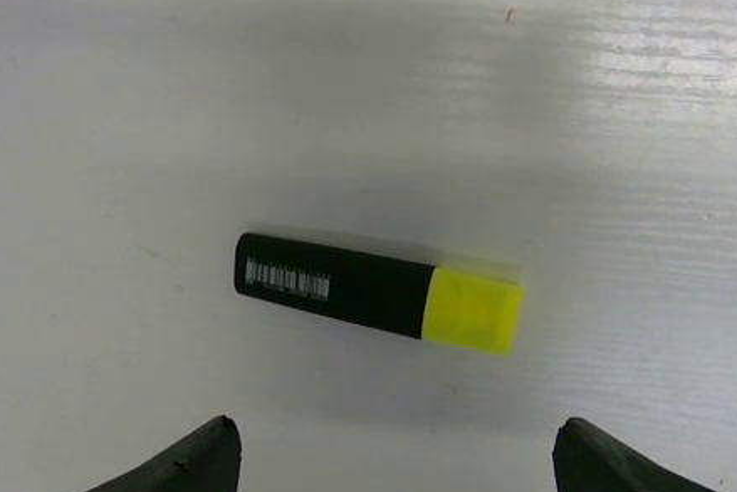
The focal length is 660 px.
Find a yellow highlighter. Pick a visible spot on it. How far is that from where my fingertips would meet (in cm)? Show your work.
Where the fingertips would meet: at (395, 431), depth: about 14.9 cm
Yellow highlighter: at (420, 301), depth: about 22.9 cm
Forward = object depth - fingertip depth = 22.9 - 14.9 = 8.0 cm
Right of the fingertips: about 0.7 cm
Down from the fingertips: about -3.3 cm
Straight-line distance = sqrt(forward^2 + right^2 + down^2) = sqrt(8.0^2 + 0.7^2 + (-3.3)^2) = 8.7 cm
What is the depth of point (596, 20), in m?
0.203
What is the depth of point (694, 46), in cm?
20.1
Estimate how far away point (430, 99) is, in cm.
22.0
